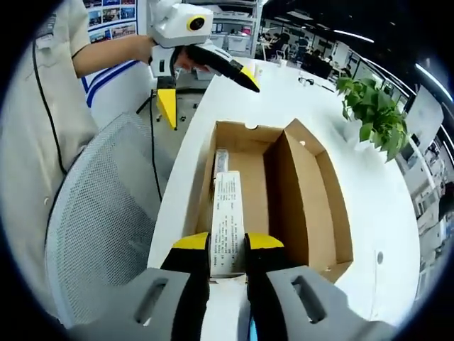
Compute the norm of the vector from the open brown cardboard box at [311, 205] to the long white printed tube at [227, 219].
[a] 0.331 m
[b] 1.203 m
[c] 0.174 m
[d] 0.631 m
[c] 0.174 m
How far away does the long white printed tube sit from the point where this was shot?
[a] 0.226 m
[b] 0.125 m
[b] 0.125 m
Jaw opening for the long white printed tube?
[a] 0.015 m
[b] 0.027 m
[b] 0.027 m
